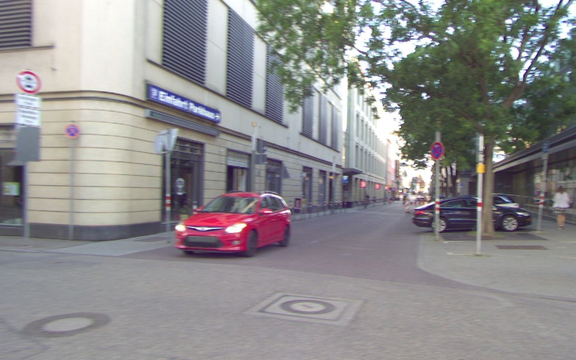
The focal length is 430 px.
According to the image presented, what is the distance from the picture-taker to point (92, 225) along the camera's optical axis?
42.6 ft

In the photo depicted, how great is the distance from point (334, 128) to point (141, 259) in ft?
118

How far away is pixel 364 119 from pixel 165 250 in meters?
56.8

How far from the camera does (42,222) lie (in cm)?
1339

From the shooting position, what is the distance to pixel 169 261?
875 cm

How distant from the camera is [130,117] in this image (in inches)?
545

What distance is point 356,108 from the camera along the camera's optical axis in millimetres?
56951

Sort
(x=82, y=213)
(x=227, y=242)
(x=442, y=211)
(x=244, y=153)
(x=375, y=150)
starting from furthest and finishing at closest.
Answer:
1. (x=375, y=150)
2. (x=244, y=153)
3. (x=442, y=211)
4. (x=82, y=213)
5. (x=227, y=242)

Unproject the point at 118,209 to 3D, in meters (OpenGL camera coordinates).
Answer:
(-5.19, -0.87, -13.43)

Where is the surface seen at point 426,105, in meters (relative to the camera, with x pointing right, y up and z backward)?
(4.67, 2.39, -14.18)

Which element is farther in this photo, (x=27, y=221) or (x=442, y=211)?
(x=442, y=211)

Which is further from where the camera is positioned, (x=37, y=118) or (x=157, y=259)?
(x=37, y=118)

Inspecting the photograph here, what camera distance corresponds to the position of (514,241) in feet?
39.0

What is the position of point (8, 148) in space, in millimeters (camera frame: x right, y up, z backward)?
(-7213, 785, -11497)

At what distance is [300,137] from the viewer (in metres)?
31.9

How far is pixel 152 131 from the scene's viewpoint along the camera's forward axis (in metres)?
14.8

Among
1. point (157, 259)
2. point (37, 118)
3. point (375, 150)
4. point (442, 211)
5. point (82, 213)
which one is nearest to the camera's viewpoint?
point (157, 259)

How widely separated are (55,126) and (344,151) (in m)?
42.8

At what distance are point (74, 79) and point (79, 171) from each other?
265cm

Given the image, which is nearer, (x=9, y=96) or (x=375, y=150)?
(x=9, y=96)

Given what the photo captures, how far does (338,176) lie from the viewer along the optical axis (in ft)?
150

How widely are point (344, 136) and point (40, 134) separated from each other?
42.9 m

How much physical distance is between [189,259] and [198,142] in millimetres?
9659
